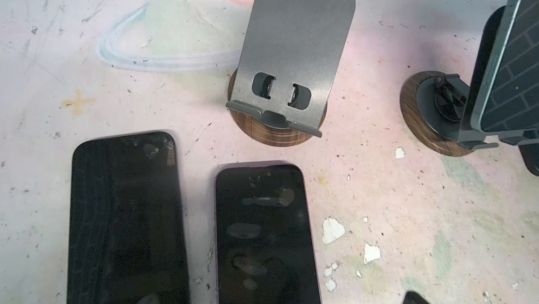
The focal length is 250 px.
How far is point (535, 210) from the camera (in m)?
0.245
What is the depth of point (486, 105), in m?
0.181
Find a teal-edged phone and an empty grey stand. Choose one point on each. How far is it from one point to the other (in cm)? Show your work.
Teal-edged phone: pixel (530, 60), depth ≈ 16.9 cm
Empty grey stand: pixel (299, 39), depth ≈ 17.5 cm
Offset across the image ≈ 15.5 cm
Depth offset = 17.5 − 16.9 = 0.6 cm
Distance = √(offset across the image² + depth offset²) = √(15.5² + 0.6²) = 15.5 cm
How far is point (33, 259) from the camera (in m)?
0.170
